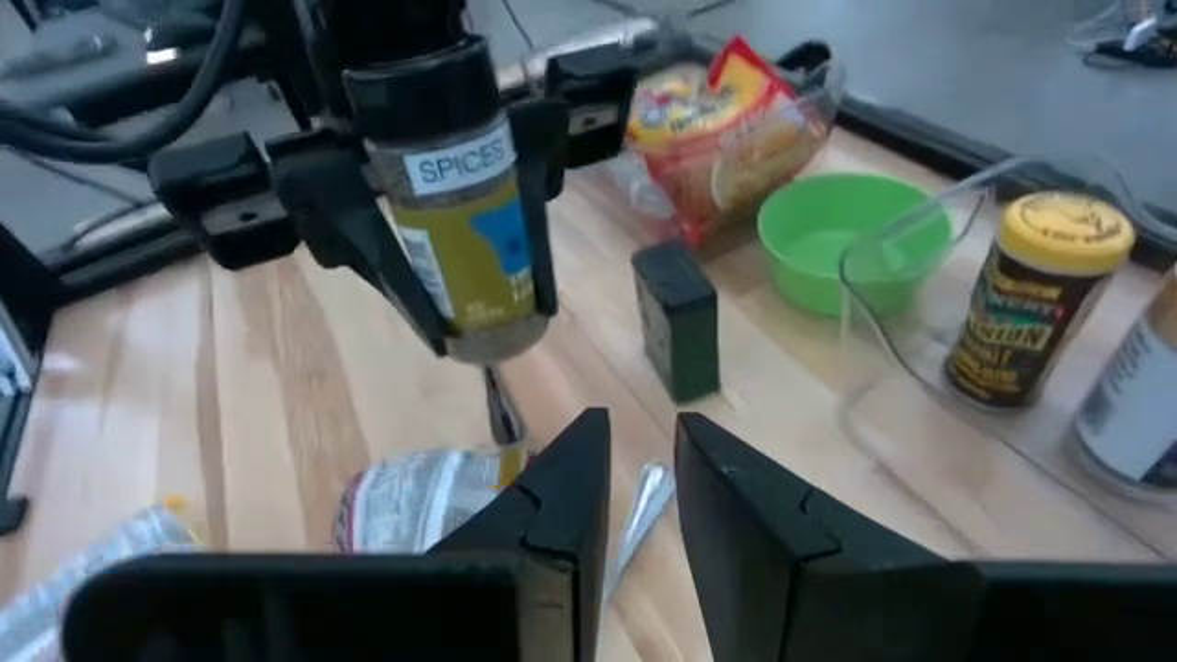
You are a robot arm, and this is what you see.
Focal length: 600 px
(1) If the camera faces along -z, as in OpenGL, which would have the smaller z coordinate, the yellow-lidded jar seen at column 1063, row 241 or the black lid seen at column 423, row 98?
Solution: the yellow-lidded jar
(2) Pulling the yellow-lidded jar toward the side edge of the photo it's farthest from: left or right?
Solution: left
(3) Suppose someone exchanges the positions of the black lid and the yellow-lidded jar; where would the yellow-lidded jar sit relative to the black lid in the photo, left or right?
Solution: left
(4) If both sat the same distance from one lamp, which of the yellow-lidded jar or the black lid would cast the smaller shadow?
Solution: the black lid
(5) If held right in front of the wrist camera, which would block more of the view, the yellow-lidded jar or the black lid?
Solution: the yellow-lidded jar
